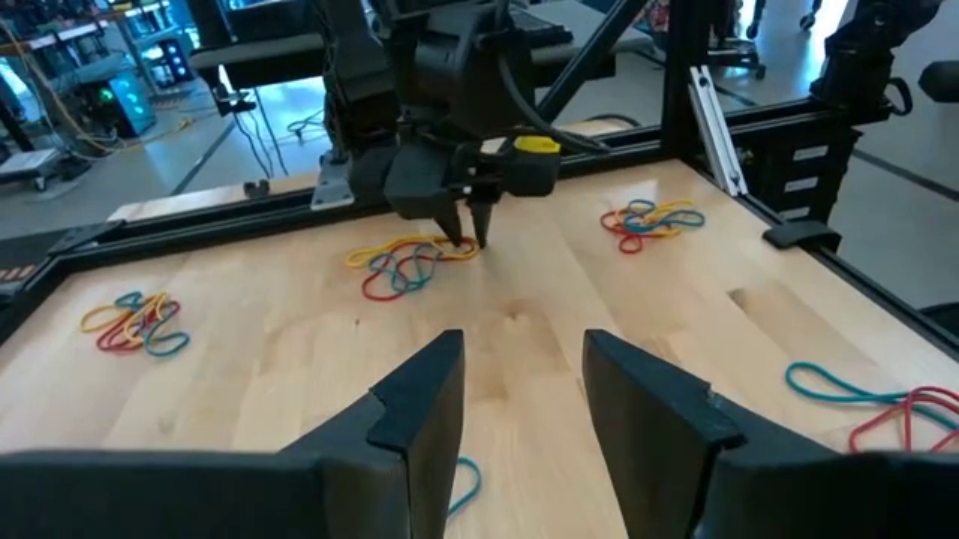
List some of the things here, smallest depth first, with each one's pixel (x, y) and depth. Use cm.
1. red rubber band: [919, 394]; 28.3 cm
2. blue rubber band: [857, 394]; 29.2 cm
3. red rubber band: [113, 339]; 42.9 cm
4. red rubber band: [630, 243]; 45.3 cm
5. yellow rubber band: [156, 303]; 46.4 cm
6. blue rubber band: [387, 264]; 47.6 cm
7. blue rubber band: [134, 300]; 47.8 cm
8. blue rubber band: [633, 222]; 47.9 cm
9. yellow rubber band: [360, 258]; 49.2 cm

